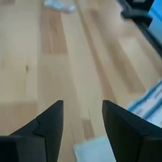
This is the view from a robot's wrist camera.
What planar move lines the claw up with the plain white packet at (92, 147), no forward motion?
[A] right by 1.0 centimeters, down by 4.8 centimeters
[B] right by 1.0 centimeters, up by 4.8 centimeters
A
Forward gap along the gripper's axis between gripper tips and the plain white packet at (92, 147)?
0.9 centimeters.
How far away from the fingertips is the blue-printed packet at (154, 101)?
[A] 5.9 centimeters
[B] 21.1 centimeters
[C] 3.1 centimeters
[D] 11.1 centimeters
D
